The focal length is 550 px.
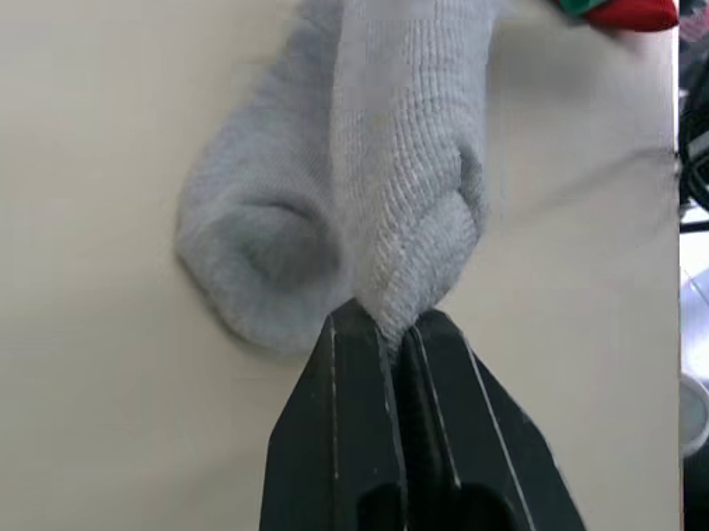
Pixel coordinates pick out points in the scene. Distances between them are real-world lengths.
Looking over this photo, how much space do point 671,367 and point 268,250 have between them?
161 millimetres

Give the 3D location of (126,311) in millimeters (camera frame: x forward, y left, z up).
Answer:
(126, 53, -11)

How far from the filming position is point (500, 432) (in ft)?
0.214

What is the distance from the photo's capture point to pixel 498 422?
66mm

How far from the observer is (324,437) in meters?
0.063

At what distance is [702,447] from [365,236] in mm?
361

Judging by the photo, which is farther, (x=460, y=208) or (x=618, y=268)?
(x=618, y=268)

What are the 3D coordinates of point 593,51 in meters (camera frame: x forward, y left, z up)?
(0.300, -0.127, 0.115)

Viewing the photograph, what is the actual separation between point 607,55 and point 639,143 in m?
0.061

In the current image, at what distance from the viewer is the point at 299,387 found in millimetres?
70

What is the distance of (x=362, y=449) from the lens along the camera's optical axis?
61 millimetres

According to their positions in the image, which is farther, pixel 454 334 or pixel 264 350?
pixel 264 350

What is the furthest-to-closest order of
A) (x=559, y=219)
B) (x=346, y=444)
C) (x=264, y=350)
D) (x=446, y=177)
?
1. (x=559, y=219)
2. (x=264, y=350)
3. (x=446, y=177)
4. (x=346, y=444)

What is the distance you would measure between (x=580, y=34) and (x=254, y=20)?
0.646 feet

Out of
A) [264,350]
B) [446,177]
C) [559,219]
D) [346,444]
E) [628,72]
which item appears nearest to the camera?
[346,444]

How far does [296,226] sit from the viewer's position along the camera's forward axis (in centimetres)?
15.1

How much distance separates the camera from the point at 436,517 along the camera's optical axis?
0.062 m

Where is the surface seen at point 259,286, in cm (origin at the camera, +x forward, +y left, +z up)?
(14.3, 2.5, -0.5)

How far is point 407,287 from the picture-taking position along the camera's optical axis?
0.079 metres

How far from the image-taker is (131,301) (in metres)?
0.127

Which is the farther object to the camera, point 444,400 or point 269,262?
point 269,262

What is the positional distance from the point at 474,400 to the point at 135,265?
0.094 meters
